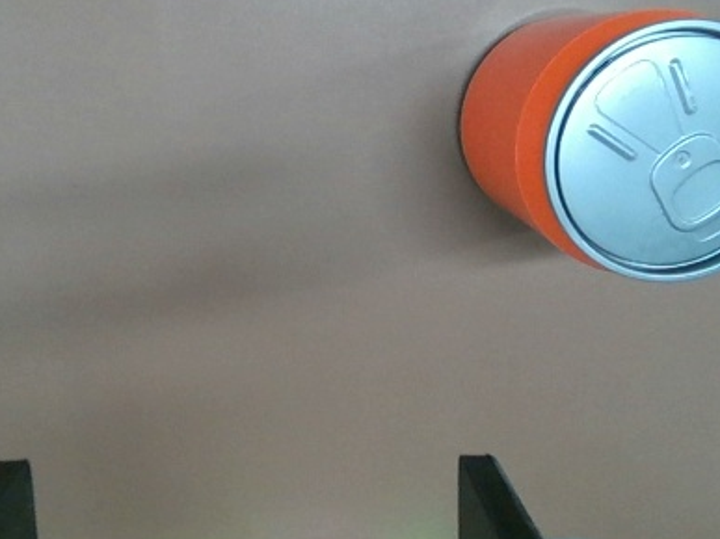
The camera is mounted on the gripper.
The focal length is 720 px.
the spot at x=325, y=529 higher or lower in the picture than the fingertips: lower
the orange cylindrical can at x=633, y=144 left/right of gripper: right
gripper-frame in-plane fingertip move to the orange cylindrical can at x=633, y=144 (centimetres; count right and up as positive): (22, 7)
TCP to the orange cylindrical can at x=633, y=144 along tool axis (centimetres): 28
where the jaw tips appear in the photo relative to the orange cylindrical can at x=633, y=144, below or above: below
